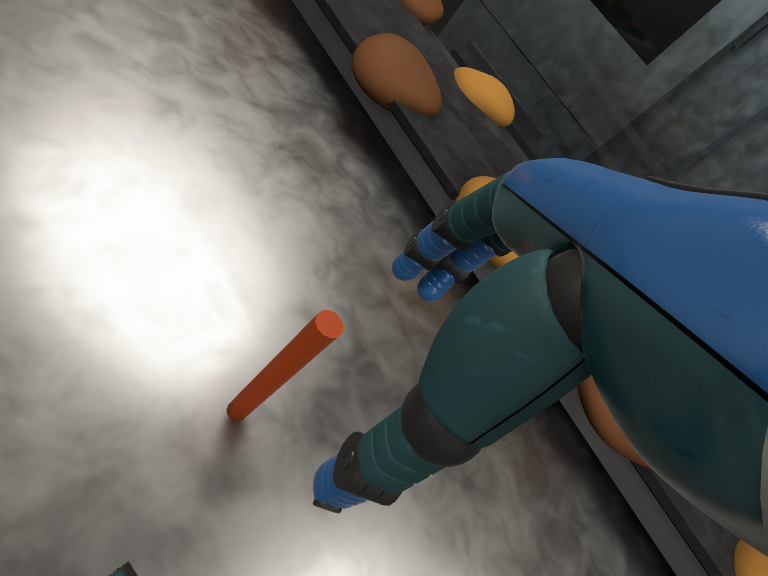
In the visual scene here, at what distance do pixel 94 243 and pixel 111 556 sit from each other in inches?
10.20

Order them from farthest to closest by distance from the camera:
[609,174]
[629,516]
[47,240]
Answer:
[629,516] → [47,240] → [609,174]

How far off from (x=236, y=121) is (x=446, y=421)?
593 mm

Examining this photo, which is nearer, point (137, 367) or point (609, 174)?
point (609, 174)

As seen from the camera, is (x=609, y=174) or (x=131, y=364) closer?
(x=609, y=174)

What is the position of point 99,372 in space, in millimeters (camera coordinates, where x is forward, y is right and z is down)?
(338, -229, 68)

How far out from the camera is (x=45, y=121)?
421 millimetres

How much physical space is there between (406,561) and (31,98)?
1.940 ft

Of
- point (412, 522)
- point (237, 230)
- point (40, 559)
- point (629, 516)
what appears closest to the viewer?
point (40, 559)

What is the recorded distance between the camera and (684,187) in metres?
0.08

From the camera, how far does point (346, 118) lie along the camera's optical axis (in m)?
0.75

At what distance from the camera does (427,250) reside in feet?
0.61

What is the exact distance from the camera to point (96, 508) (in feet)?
0.97

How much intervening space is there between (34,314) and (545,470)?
60.1cm

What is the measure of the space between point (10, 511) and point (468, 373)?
341mm

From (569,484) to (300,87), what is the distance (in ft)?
2.46

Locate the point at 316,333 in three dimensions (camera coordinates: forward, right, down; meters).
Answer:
(0.259, -0.042, 0.028)

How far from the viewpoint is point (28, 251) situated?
35.3cm

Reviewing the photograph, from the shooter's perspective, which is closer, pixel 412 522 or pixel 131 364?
pixel 131 364

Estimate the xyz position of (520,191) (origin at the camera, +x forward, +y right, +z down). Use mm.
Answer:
(112, 37, -26)

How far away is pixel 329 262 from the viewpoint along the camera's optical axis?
0.55 meters

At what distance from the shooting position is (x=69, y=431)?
308 mm

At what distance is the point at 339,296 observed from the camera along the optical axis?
0.53 metres
